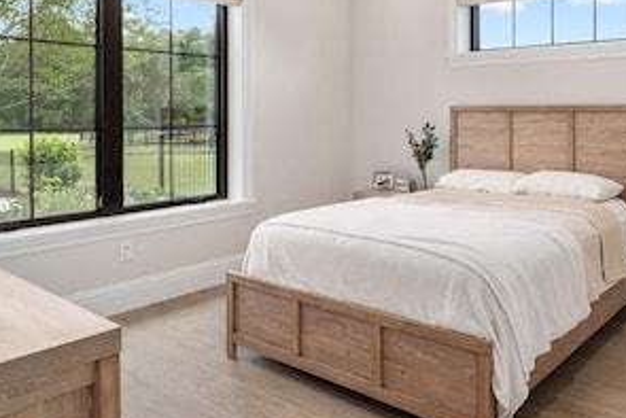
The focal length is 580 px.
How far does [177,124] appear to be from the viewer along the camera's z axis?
4360 mm

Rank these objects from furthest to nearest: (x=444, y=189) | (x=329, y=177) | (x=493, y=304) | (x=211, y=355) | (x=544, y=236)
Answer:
(x=329, y=177) > (x=444, y=189) > (x=211, y=355) > (x=544, y=236) > (x=493, y=304)

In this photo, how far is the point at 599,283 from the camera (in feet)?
9.05

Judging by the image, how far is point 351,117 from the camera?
5.28 meters

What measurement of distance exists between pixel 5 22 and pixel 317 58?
7.26 ft

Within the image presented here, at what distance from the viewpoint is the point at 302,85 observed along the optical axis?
15.9 ft

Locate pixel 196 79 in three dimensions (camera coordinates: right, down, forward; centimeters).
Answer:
(-82, -98, 442)

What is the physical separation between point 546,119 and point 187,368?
268 cm

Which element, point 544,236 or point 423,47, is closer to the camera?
point 544,236

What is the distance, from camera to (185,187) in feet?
14.7

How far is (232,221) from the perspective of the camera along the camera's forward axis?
15.0 ft

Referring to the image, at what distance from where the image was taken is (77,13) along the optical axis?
3804 mm

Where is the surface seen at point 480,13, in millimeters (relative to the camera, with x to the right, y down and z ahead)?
(1353, -1582, 4333)

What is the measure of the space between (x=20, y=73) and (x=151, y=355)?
178 centimetres

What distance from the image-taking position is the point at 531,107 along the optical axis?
391 cm

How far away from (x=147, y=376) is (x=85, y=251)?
110 cm

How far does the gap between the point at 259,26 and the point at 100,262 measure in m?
1.96

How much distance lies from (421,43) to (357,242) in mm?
2588

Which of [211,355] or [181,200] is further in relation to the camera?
[181,200]

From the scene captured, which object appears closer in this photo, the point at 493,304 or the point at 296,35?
the point at 493,304

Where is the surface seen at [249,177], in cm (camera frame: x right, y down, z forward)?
(-44, -27, 459)

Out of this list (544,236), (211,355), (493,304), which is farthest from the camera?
(211,355)

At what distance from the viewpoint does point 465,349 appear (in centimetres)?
219
